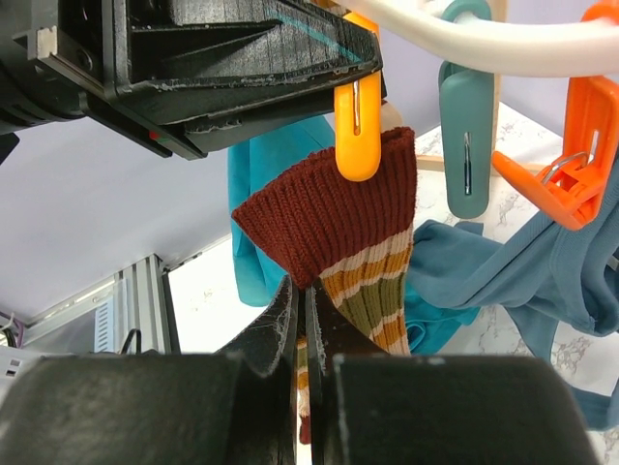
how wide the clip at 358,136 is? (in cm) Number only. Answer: 1.4
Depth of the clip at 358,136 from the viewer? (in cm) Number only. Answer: 11.9
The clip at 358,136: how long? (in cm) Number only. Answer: 3.2
